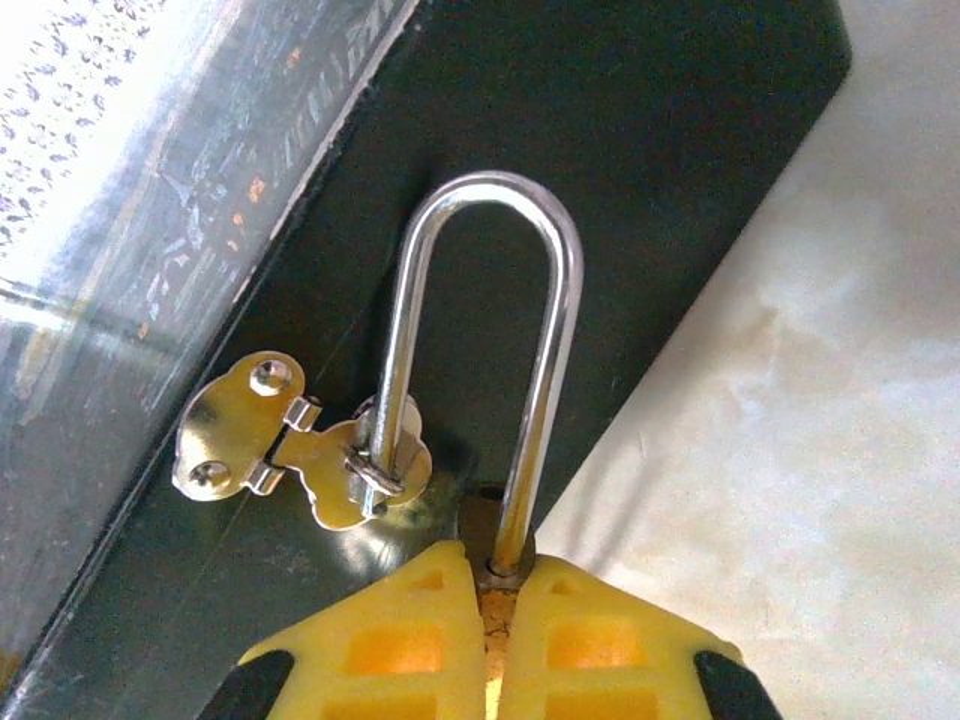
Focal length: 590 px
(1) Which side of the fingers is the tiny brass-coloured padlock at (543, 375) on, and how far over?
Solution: Close to 0.8 centimetres right.
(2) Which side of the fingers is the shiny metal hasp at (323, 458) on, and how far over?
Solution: Close to 2.5 centimetres left.
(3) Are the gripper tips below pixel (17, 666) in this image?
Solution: No.
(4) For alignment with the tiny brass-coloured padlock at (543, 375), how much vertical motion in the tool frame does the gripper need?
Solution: A correction of 3.7 centimetres up.
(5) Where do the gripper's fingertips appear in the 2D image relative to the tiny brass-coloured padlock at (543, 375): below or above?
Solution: The gripper's fingertips appear below the tiny brass-coloured padlock at (543, 375) in the 2D image.
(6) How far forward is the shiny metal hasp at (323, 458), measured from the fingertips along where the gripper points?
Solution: Something like 0.8 centimetres.
